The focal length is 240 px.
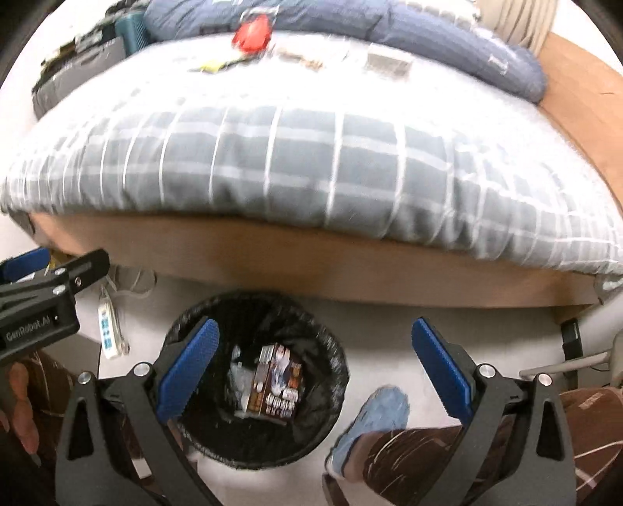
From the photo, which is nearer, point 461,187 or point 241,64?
point 461,187

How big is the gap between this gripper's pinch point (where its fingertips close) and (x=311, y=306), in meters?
0.499

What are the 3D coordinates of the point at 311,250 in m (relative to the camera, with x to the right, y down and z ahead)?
(-0.007, -0.003, 0.263)

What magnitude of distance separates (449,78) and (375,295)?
1.880 ft

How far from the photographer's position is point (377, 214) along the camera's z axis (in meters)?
0.179

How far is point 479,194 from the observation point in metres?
0.177

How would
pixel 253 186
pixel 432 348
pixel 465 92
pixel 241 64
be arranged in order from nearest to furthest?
pixel 432 348
pixel 253 186
pixel 241 64
pixel 465 92

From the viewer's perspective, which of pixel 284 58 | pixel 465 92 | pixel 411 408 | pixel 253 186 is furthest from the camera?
pixel 411 408

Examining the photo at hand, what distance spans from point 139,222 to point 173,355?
0.248 metres

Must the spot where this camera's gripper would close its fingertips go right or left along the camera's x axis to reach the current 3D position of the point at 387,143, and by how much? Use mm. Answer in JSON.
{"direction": "right", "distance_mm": 53}

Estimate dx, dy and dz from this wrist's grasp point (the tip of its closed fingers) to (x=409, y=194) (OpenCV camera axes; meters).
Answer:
(0.069, -0.082, 0.043)

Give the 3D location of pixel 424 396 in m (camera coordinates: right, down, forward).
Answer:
(0.282, 0.377, 0.509)

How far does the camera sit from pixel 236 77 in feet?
0.753

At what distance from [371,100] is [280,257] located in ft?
0.654

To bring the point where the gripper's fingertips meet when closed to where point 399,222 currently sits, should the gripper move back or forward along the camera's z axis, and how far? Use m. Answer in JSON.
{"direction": "forward", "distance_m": 0.056}

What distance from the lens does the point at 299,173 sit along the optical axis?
169 mm

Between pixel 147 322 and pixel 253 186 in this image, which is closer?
pixel 253 186

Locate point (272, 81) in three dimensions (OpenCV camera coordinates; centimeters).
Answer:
(-4.9, -18.9, 21.2)

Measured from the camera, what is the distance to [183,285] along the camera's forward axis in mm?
624

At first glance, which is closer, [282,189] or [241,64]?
[282,189]

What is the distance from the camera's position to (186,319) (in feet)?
1.087

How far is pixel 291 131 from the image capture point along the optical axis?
0.542ft

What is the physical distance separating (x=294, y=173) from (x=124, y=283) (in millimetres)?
763

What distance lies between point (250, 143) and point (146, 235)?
0.207 metres

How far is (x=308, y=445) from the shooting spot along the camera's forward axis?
255 millimetres

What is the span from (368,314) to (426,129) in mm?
522

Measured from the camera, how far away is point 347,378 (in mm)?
318
